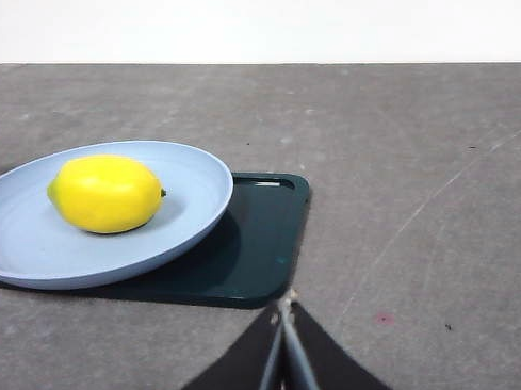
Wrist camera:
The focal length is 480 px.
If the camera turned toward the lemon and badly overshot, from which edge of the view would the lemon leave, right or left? right
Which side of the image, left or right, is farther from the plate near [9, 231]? right
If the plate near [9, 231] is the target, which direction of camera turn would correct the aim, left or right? left
